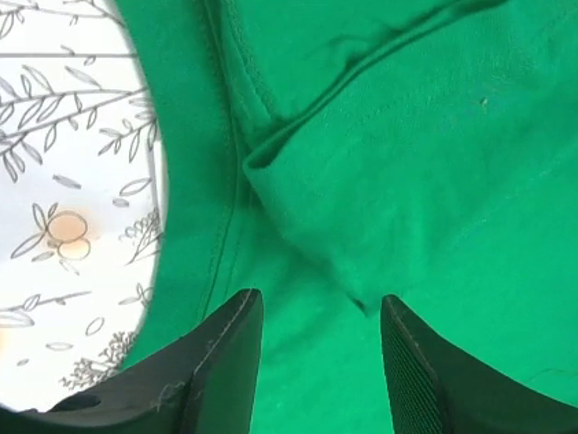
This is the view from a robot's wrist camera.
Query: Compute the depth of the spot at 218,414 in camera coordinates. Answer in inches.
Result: 3.6 in
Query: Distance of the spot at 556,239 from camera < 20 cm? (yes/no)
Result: no
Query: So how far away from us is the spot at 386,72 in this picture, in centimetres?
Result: 16.2 cm
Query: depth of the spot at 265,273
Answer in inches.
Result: 7.6 in
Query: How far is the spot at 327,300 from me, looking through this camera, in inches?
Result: 8.3 in
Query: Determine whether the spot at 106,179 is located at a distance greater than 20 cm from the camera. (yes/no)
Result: no
